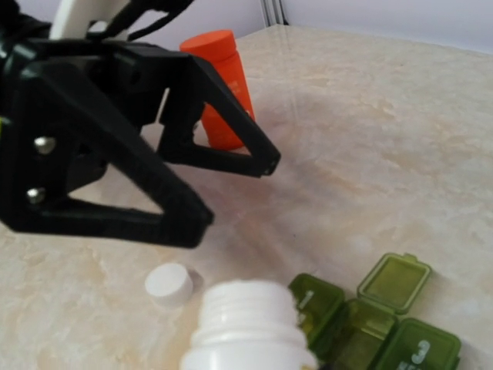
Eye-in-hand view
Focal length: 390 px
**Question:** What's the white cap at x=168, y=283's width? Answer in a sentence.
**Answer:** A gripper closing on the white cap at x=168, y=283 needs an opening of about 2.7 centimetres.

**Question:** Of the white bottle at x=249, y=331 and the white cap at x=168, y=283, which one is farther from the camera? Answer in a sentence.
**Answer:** Comparing the white cap at x=168, y=283 with the white bottle at x=249, y=331, the object at greater depth is the white cap.

